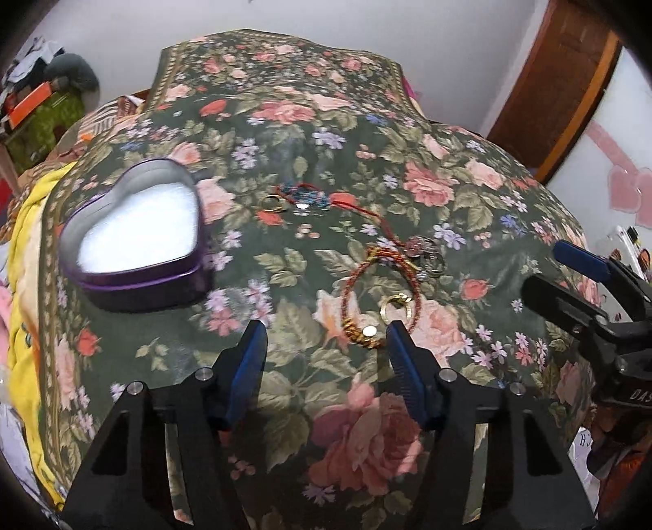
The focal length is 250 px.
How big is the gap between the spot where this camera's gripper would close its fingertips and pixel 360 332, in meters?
0.018

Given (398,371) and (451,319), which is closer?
(398,371)

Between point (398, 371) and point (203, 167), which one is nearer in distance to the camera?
point (398, 371)

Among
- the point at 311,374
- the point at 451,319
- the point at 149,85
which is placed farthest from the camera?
the point at 149,85

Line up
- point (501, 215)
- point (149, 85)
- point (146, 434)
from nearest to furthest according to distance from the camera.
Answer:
point (146, 434)
point (501, 215)
point (149, 85)

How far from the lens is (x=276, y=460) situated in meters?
0.085

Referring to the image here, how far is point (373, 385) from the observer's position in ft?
0.388

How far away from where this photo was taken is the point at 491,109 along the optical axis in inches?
61.43

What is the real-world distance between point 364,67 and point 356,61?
0.113 feet

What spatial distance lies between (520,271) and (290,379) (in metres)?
0.181

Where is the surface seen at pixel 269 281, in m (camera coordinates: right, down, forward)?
(-0.032, 0.010, 0.140)

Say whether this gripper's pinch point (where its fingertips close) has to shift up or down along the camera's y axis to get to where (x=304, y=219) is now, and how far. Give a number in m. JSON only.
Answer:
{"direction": "up", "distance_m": 0.065}

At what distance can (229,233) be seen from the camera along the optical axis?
0.498 feet

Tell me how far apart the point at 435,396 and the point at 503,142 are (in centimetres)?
230.7

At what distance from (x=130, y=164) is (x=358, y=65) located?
704 millimetres

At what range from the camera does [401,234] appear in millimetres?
188

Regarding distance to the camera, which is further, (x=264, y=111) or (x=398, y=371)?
(x=264, y=111)

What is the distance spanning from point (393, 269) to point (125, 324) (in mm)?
170

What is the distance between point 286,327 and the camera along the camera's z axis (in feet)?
0.420

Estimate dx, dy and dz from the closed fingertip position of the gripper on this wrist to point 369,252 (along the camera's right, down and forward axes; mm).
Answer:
(29, -42, 37)

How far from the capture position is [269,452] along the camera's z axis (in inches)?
3.42

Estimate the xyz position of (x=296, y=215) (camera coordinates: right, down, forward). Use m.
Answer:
(-0.021, -0.033, 0.173)

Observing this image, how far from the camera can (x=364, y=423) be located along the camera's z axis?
4.05 inches

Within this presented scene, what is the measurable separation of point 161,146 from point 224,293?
17.3cm

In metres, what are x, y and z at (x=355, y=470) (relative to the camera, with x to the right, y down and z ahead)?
(0.013, 0.096, 0.086)

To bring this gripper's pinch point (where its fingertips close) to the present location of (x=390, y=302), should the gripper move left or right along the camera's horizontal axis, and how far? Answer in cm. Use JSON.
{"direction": "right", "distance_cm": 4.0}

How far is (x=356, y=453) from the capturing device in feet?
0.300
